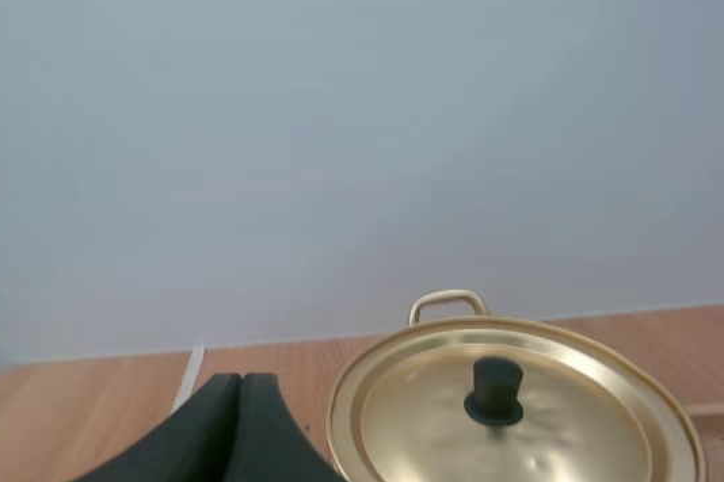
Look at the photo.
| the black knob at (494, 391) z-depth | 24.7 centimetres |
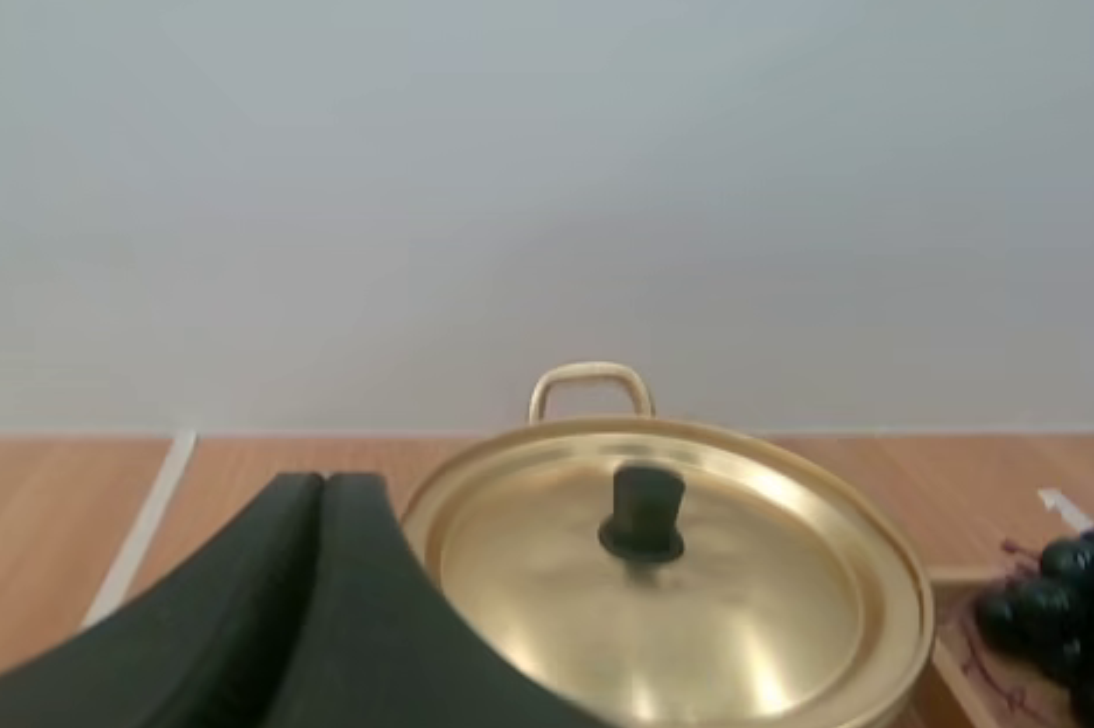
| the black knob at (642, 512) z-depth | 28.4 centimetres |
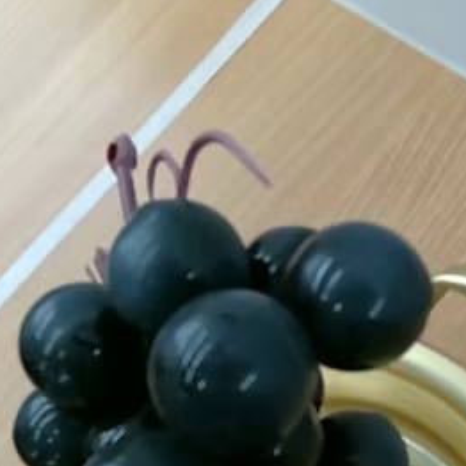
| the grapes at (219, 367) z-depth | 9.0 centimetres |
